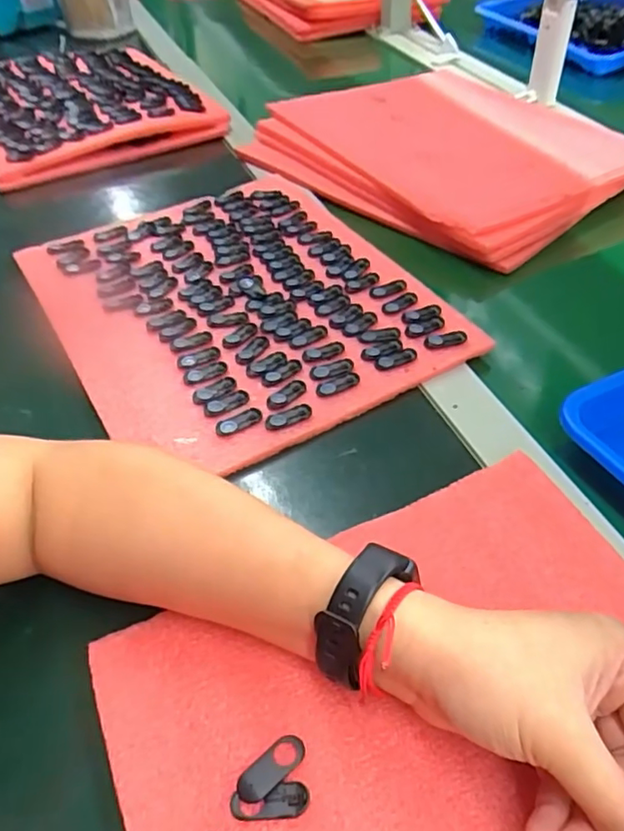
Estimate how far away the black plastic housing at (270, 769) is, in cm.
24.9
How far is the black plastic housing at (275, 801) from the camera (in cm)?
24.2
